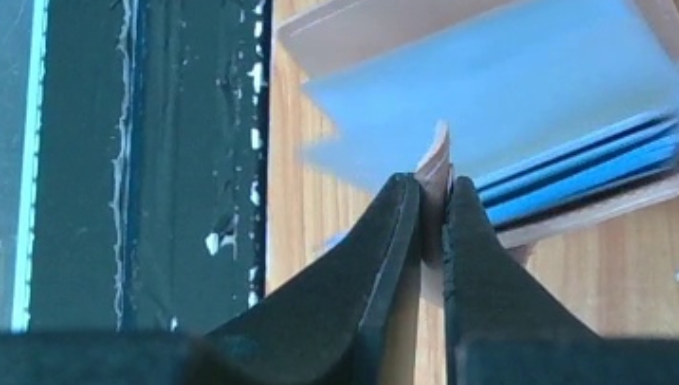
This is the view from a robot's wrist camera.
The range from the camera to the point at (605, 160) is 15.9 cm.
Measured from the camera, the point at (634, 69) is 16.1 cm away.
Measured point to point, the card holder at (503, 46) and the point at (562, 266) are 9.1 cm apart.
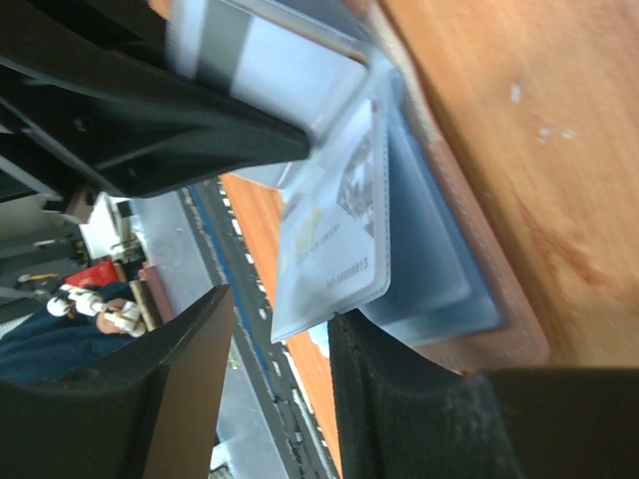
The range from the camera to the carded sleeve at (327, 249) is 13.3 cm.
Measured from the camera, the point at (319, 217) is 14.4 cm away.
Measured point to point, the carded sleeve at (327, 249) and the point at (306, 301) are 2.1 cm apart.
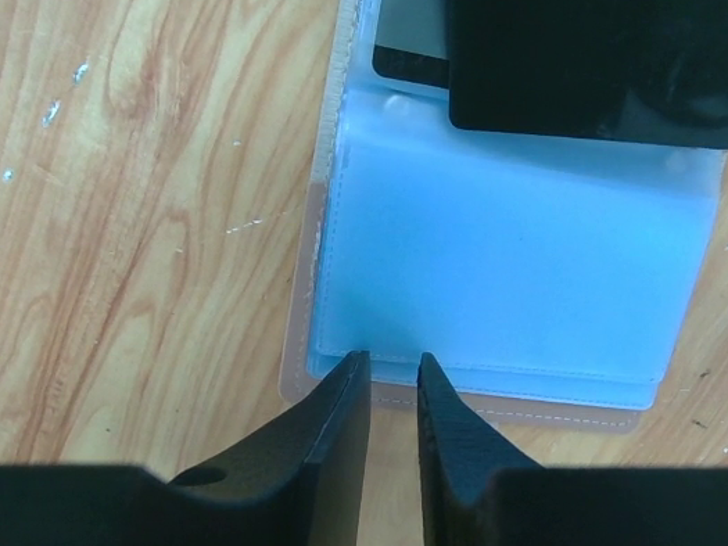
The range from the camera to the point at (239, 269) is 14.6 cm.
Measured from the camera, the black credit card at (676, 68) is 10.3 cm away.
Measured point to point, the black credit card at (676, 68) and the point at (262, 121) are 8.4 cm apart.
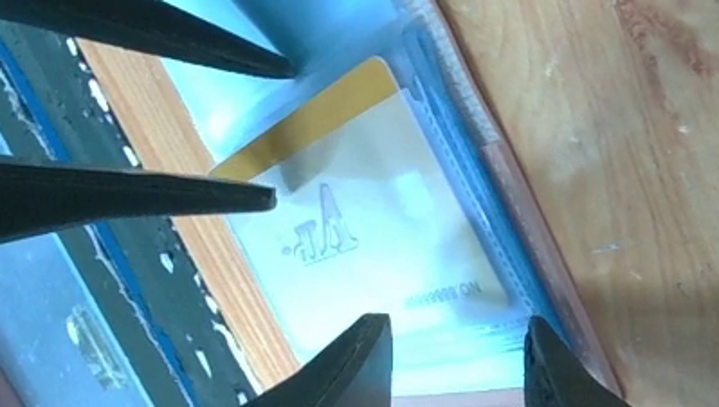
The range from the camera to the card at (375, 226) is 16.5 cm.
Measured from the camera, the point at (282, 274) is 20.2 cm away.
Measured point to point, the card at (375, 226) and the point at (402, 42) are 4.1 cm apart.
